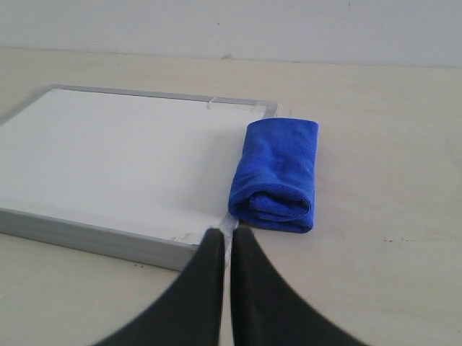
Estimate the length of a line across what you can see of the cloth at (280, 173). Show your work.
True size ≈ 8.0 cm
Endpoints: (236, 171), (314, 176)
Size in pixels = √((314 - 236)² + (176 - 171)²) = 78 px
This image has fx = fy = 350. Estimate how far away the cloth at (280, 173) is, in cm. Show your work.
Distance from the camera = focal length · true size / size in pixels = 350 · 8.0 / 78 = 35.9 cm
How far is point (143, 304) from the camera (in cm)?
28.5
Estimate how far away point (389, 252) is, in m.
0.308
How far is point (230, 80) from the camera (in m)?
0.613
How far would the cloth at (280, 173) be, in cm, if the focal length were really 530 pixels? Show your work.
Distance from the camera = focal length · true size / size in pixels = 530 · 8.0 / 78 = 54.4 cm
